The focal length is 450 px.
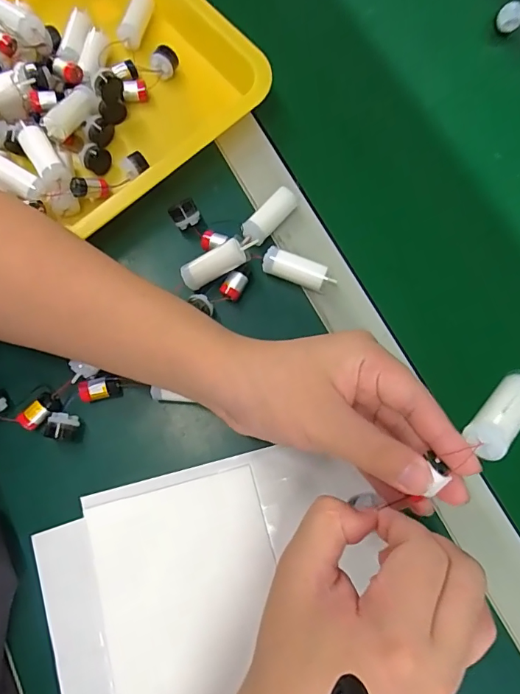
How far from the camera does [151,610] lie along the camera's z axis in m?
0.304

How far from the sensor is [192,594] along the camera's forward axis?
0.307m

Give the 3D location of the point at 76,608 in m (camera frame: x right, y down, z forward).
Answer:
(-0.122, 0.174, 0.302)

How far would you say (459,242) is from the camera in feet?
2.275

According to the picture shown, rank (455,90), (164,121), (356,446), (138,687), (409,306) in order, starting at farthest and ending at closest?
(409,306), (455,90), (164,121), (138,687), (356,446)

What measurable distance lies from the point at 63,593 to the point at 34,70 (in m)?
0.405

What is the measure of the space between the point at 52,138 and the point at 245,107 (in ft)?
0.520

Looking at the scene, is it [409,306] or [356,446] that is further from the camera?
[409,306]

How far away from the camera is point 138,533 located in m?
0.315

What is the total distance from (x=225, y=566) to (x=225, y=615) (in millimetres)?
30

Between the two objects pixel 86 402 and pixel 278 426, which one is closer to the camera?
pixel 278 426

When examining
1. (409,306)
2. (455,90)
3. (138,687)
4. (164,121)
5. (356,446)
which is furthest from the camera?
(409,306)

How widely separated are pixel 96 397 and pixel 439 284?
0.595m

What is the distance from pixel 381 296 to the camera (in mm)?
793

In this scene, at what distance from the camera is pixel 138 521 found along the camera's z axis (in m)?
0.316

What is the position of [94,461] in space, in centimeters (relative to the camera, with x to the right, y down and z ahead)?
(-11.9, 8.3, 32.7)

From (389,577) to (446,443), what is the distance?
7.2 centimetres

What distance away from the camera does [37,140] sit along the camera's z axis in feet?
1.183

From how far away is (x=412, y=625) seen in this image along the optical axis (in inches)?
7.17

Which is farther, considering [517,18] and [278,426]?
[517,18]

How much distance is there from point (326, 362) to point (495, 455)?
0.094 metres

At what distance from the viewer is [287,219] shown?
14.61 inches

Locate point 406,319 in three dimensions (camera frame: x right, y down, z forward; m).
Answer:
(0.254, -0.048, 0.782)
